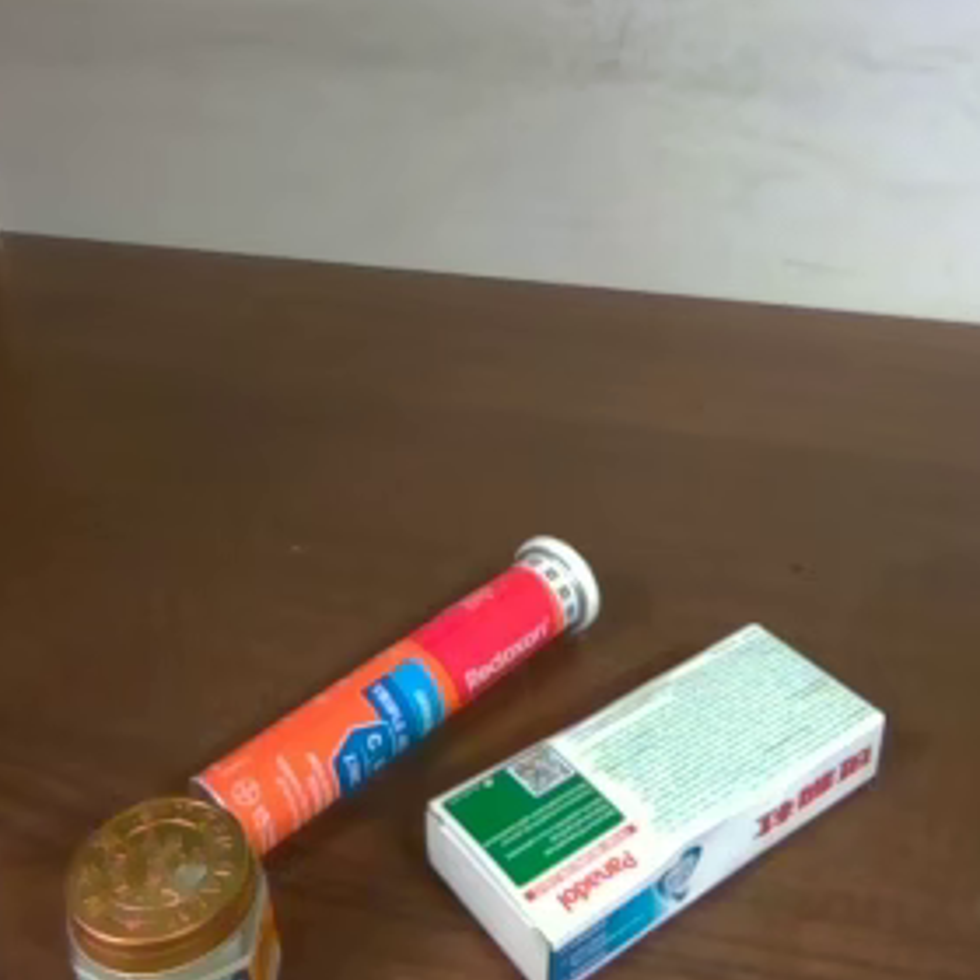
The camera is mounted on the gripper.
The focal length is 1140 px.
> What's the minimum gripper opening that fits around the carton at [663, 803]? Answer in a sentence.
The breadth of the carton at [663, 803] is about 52mm.
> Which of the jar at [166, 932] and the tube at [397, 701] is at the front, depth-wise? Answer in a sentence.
Measured from the camera, the closer of the jar at [166, 932] and the tube at [397, 701] is the jar.
